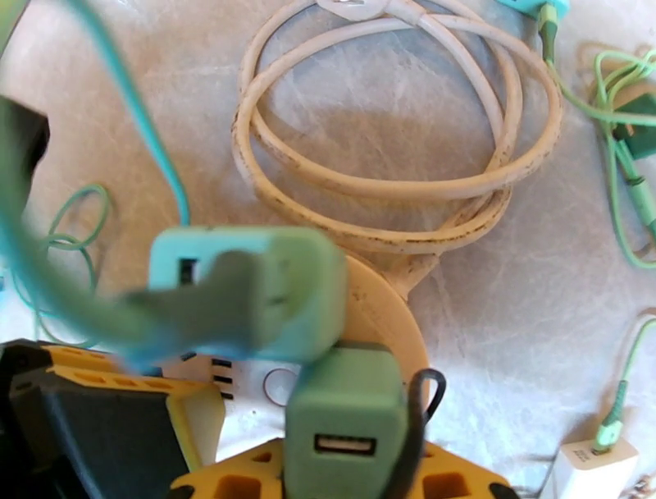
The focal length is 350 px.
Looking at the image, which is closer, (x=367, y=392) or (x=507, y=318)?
(x=367, y=392)

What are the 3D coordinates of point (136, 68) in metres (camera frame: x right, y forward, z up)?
(-0.115, 0.141, 0.112)

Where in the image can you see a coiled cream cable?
(394, 180)

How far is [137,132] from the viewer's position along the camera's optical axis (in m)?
0.143

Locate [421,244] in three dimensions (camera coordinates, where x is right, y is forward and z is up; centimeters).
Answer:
(2.8, 11.7, 0.8)

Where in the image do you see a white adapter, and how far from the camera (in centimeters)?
(594,468), 10.2 centimeters

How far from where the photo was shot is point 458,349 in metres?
0.133

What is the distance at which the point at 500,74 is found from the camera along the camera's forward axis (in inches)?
4.85

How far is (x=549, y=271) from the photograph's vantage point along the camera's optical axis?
12.7cm

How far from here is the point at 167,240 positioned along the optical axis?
0.071 m

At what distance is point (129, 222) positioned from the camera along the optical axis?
0.146 meters

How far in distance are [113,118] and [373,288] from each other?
6.59 inches

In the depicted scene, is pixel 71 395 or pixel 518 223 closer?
pixel 71 395

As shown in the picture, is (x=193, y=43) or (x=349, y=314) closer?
(x=349, y=314)

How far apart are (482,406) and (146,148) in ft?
0.651

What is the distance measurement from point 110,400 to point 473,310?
5.09 inches

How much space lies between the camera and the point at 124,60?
14.2cm

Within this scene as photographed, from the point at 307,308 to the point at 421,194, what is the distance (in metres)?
0.070

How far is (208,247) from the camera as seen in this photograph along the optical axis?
0.229 feet
